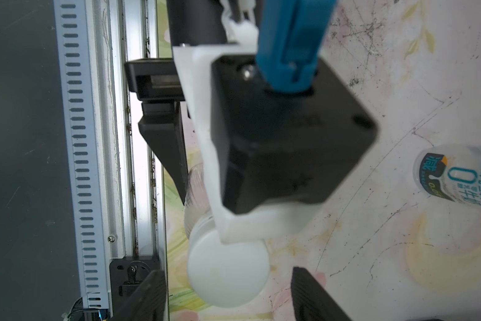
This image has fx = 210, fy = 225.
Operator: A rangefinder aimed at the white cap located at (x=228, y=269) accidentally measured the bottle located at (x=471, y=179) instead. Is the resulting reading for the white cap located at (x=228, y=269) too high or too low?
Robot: Too high
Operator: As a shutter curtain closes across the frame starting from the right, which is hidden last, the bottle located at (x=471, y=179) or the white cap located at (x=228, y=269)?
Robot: The white cap
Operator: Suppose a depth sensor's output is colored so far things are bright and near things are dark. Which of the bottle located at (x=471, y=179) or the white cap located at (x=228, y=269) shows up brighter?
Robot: The bottle
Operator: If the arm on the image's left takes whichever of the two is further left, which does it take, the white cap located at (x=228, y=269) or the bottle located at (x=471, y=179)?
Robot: The white cap
